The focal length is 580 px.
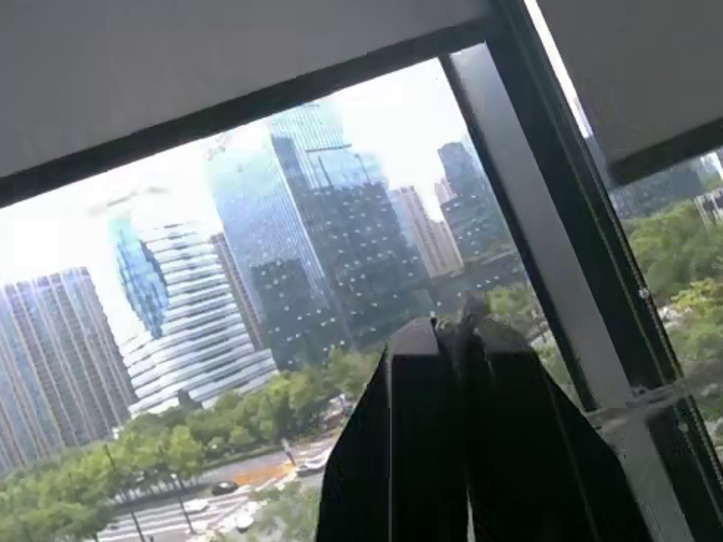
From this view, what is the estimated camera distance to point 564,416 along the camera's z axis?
7.0cm

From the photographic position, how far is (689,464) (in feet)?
2.591

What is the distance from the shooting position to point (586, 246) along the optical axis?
791 mm

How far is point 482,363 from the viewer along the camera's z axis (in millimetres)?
79

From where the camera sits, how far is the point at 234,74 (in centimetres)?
74.3

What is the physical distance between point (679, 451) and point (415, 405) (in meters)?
0.879

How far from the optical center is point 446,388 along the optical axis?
76 mm

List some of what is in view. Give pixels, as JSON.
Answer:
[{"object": "thin cord", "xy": [633, 404]}]

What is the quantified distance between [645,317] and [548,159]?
26.0cm

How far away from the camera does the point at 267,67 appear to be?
74.8 centimetres

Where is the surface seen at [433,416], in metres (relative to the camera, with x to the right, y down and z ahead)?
(0.009, 0.018, 0.072)

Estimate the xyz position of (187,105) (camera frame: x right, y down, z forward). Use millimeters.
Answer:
(-214, -205, 739)

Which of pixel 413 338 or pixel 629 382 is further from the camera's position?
pixel 629 382

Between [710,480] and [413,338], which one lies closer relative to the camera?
[413,338]

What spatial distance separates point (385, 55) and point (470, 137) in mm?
164

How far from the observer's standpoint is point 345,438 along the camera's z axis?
0.073 m
